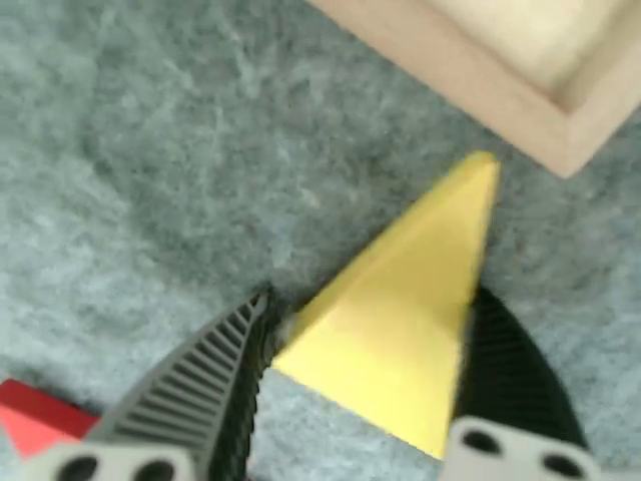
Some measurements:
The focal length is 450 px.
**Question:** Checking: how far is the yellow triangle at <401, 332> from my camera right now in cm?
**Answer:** 11.7

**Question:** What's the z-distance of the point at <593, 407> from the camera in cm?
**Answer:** 14.7

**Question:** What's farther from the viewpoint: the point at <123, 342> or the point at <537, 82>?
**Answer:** point at <123, 342>

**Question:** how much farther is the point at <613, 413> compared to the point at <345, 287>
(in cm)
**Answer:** 4.0

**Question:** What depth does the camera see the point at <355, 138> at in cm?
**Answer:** 9.8

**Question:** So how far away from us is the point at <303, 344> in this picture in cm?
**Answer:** 11.6

